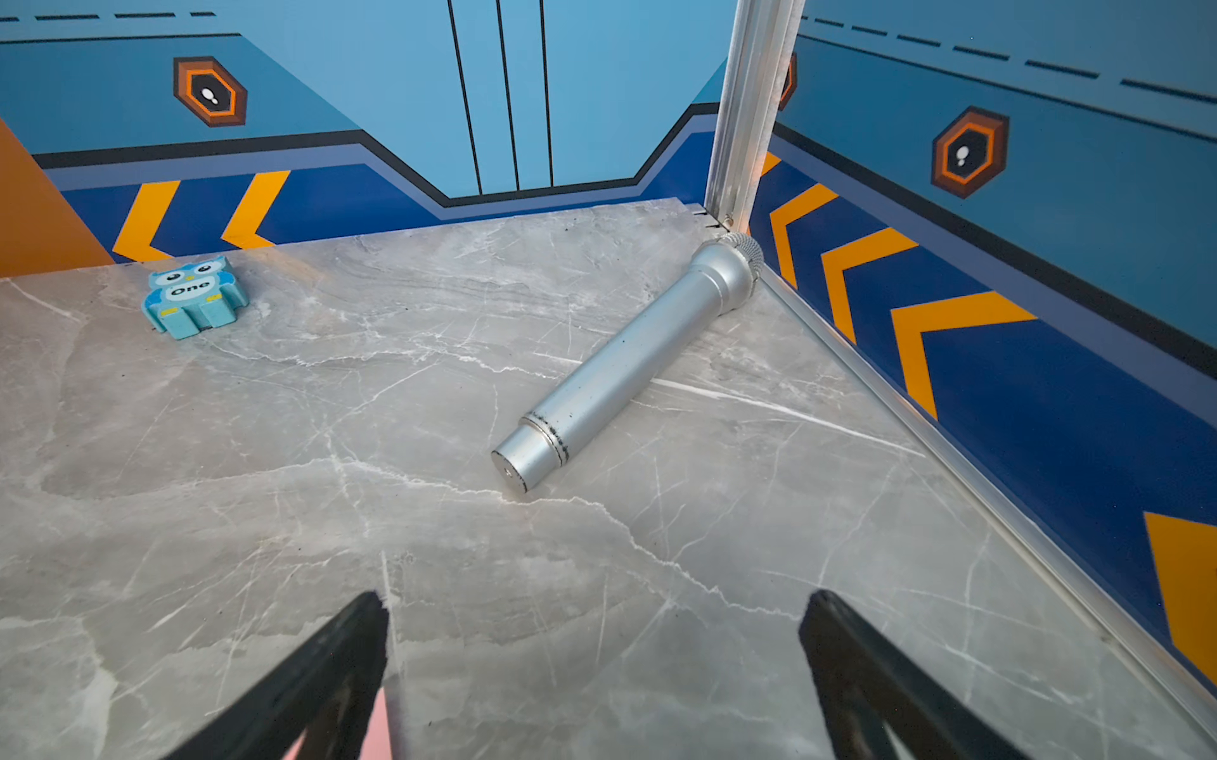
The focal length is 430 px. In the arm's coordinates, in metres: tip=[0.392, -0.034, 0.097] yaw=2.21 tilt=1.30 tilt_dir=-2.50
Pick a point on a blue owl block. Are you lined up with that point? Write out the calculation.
Blue owl block: pixel (196, 296)
Where the gripper would land, going straight down: (597, 714)
Gap right in the image: about -0.283 m
Gap up in the image: about 0.216 m
Image right, in the arm's axes = (cos(yaw), sin(yaw)) = (cos(2.21), sin(2.21)) = (-0.597, 0.803)
Image up, in the arm's axes = (-sin(yaw), cos(yaw)) = (-0.803, -0.597)
Move = gap right * image right + gap up * image up = -0.283 * (-0.597, 0.803) + 0.216 * (-0.803, -0.597) = (-0.004, -0.356) m
New position = tip + move = (0.392, -0.034) + (-0.004, -0.356) = (0.388, -0.390) m
Distance to move = sqrt((-0.004)^2 + (-0.356)^2) = 0.356 m
Lined up (within 0.02 m)? 0.356 >= 0.02, so no
